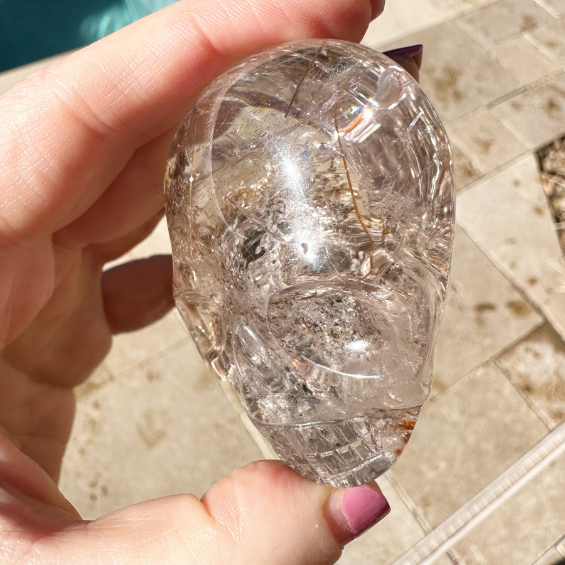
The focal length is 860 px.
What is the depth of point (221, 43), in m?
0.15
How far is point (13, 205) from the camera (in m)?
0.15
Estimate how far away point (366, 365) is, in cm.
12.8
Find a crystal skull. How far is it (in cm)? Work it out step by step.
Location: (315, 250)
Edges: (296, 43), (337, 483)
Size in the image = sqrt((337 - 296)^2 + (483 - 43)^2) = 442 px
True size: about 6.7 cm
Distance = focal length * true size / size in the image = 860 * 6.7 / 442 = 13.0 cm
